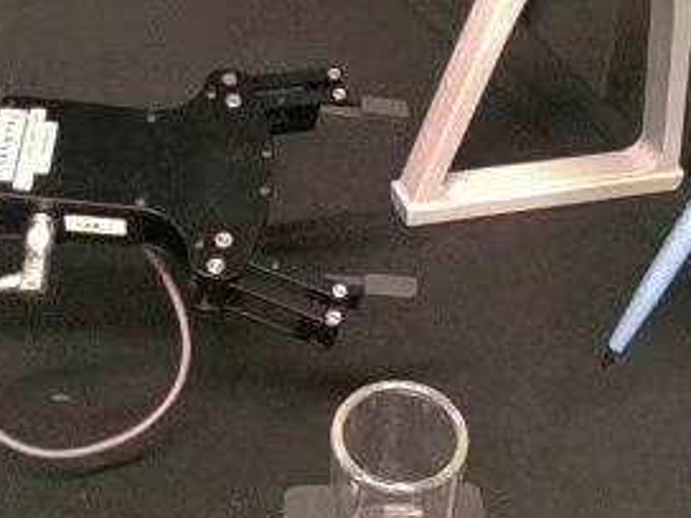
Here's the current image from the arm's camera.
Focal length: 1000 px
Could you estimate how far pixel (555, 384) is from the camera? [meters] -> 0.442
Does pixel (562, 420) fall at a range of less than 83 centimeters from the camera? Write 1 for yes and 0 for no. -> 1
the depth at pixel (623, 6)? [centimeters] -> 85.1
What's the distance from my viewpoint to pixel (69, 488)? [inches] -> 14.7
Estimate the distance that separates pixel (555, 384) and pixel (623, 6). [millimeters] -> 512
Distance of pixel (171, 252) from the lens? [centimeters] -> 34.8
